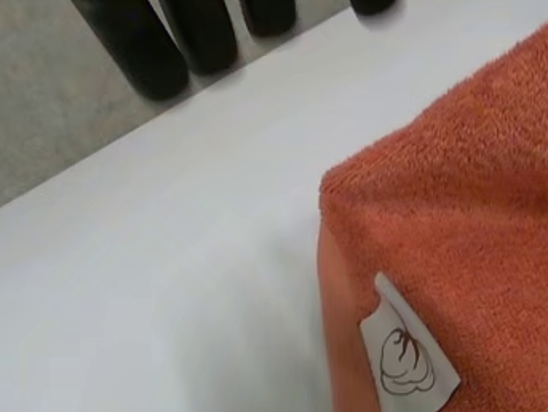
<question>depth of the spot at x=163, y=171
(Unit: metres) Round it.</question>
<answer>~0.48 m.</answer>
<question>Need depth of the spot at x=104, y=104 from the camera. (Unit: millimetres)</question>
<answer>~617 mm.</answer>
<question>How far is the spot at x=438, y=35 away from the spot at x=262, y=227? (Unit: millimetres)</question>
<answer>~218 mm.</answer>
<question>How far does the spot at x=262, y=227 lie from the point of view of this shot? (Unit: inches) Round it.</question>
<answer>~13 in.</answer>
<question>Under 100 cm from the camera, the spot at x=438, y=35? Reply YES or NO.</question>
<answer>YES.</answer>
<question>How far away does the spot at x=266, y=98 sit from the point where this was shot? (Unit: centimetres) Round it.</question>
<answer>~51 cm.</answer>
